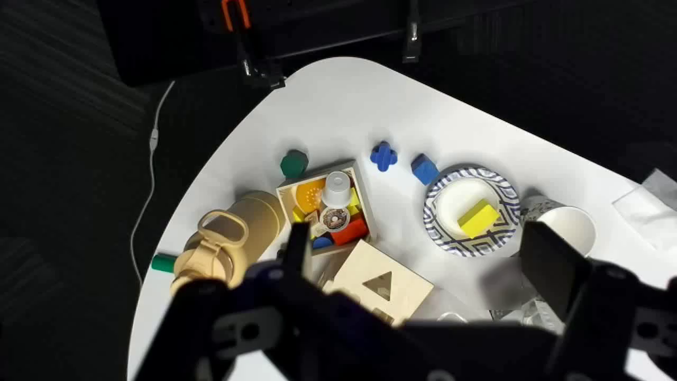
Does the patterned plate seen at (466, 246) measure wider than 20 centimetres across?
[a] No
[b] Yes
[a] No
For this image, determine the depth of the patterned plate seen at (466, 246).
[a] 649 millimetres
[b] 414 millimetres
[a] 649 millimetres
